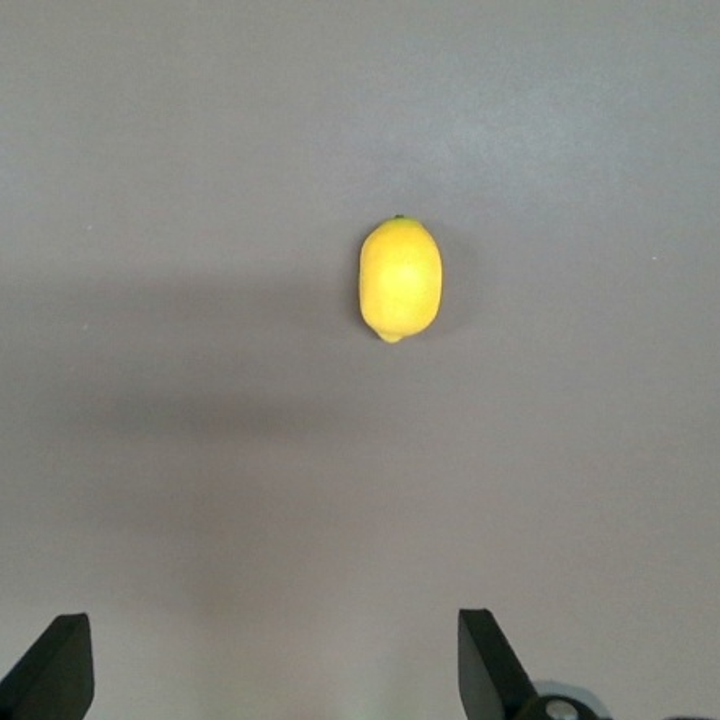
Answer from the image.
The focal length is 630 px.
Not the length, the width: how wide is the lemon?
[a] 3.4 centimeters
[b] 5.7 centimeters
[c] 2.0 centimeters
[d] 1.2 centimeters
[b] 5.7 centimeters
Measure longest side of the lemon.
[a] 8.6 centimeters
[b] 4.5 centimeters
[a] 8.6 centimeters
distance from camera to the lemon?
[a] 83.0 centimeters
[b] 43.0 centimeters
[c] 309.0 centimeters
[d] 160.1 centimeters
[b] 43.0 centimeters
